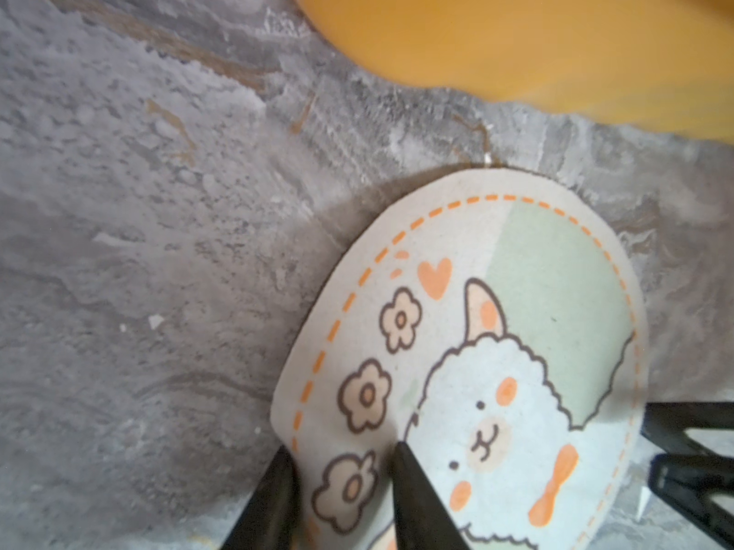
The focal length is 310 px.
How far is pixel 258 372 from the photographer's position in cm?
8.7

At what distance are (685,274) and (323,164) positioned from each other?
6.82 inches

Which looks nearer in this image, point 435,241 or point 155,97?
point 155,97

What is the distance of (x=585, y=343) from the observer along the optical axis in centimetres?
13.0

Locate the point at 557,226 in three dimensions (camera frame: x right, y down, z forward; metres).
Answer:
(0.069, -0.016, 0.118)

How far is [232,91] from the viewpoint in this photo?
76 millimetres

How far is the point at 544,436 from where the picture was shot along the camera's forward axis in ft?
0.416

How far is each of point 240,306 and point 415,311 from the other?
0.052m

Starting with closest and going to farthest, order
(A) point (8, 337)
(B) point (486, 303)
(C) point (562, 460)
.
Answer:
(A) point (8, 337) < (B) point (486, 303) < (C) point (562, 460)

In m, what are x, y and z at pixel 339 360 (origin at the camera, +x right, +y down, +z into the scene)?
(-0.008, 0.023, 0.089)

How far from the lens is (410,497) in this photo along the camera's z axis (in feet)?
0.237

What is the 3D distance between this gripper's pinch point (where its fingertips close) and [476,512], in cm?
6.2

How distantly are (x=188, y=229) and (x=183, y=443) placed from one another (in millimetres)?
55

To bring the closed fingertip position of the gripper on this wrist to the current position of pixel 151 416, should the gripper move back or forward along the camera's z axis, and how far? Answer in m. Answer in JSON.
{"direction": "back", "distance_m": 0.017}

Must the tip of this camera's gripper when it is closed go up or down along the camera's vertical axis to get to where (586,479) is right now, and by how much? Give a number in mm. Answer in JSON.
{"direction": "down", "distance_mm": 33}

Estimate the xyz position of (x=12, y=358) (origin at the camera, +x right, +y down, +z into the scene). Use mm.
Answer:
(-83, 18, 66)

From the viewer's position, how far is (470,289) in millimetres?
105

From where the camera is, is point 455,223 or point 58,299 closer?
point 58,299

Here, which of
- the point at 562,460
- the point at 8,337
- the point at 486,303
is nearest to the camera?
the point at 8,337

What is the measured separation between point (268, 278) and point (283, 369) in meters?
0.026

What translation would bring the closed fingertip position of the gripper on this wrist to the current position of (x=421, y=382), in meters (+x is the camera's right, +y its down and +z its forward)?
(0.024, -0.019, 0.007)

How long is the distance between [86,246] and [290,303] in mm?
50

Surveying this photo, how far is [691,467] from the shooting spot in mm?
133

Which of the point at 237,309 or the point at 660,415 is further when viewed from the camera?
the point at 660,415

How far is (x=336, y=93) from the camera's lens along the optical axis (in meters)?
0.085

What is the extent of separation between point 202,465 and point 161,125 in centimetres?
8.6

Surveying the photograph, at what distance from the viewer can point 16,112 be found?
6.1 centimetres
